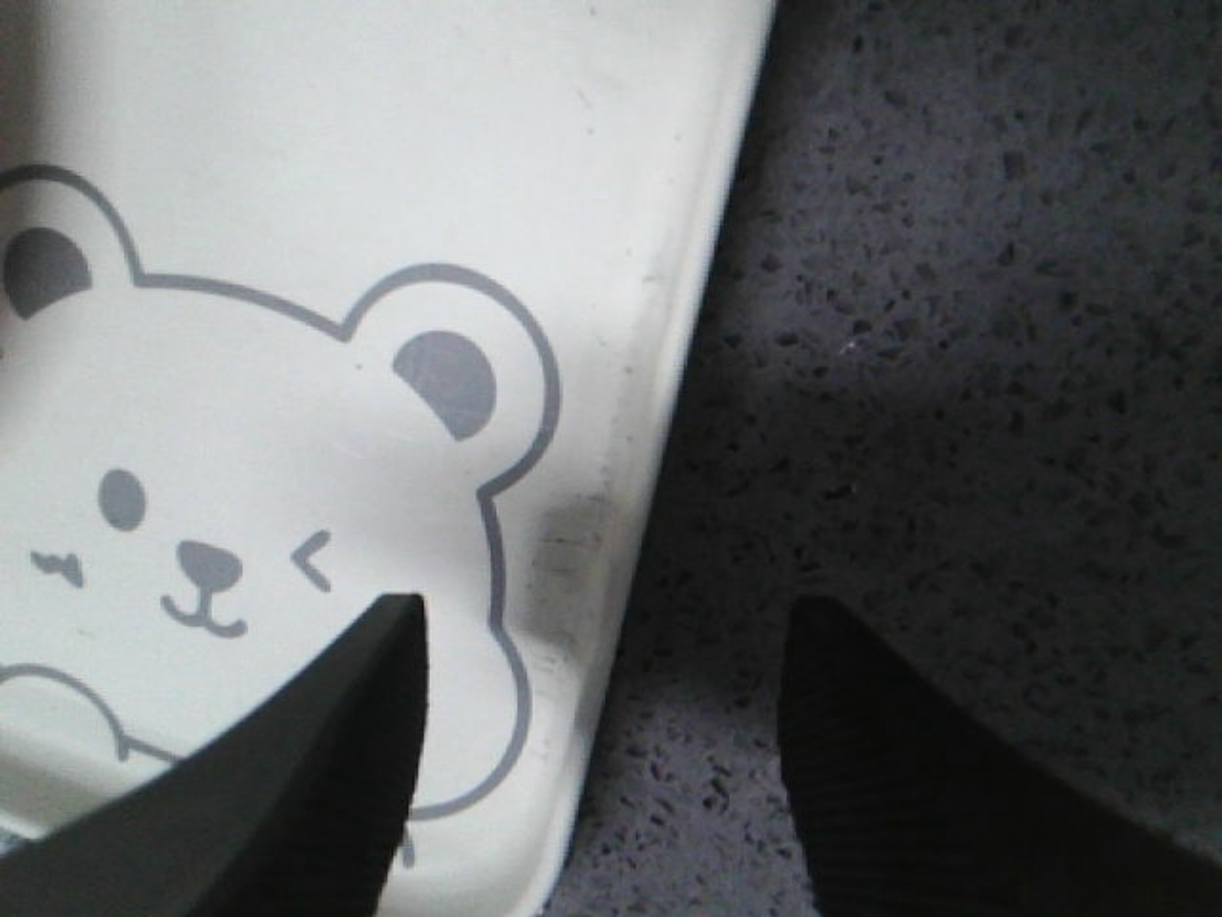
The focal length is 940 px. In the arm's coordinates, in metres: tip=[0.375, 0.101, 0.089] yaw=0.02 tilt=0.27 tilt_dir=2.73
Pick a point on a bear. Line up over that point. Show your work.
Bear: at (235, 463)
Spot straight below the gripper: (634, 602)
Gap right in the image ≈ -0.064 m
Gap up in the image ≈ 0.015 m
Image right, in the arm's axes = (cos(yaw), sin(yaw)) = (cos(0.02), sin(0.02)) = (1.000, 0.020)
Image up, in the arm's axes = (-sin(yaw), cos(yaw)) = (-0.020, 1.000)
Move = gap right * image right + gap up * image up = -0.064 * (1.000, 0.020) + 0.015 * (-0.020, 1.000) = (-0.064, 0.014) m
Target = tip + move = (0.375, 0.101) + (-0.064, 0.014) = (0.311, 0.115) m
Distance to move = sqrt((-0.064)^2 + 0.014^2) = 0.066 m
Already lined up (within 0.02 m)? 0.066 >= 0.02, so no
